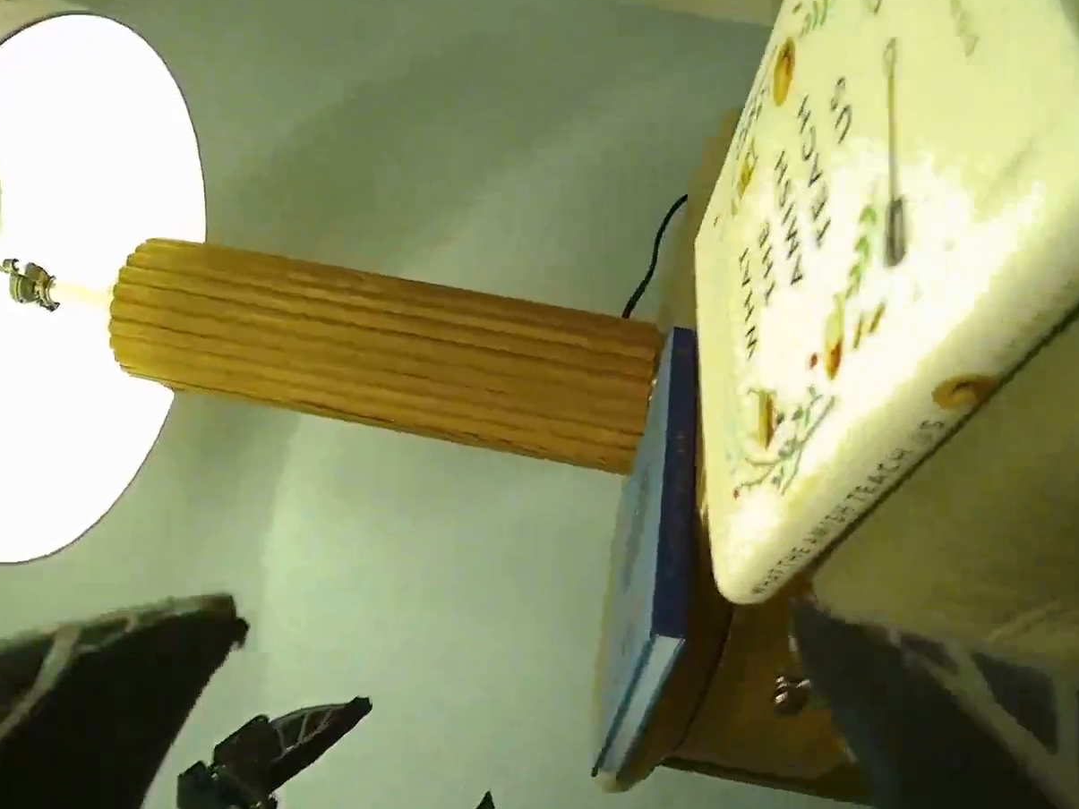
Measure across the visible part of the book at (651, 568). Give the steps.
True size ≈ 23.6 cm
Endpoints: (630, 756), (680, 328)
Size in the image = √((680 - 630)² + (756 - 328)²) = 431 px
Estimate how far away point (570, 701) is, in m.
0.905
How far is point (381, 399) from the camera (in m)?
0.640
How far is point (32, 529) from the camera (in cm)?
75.0
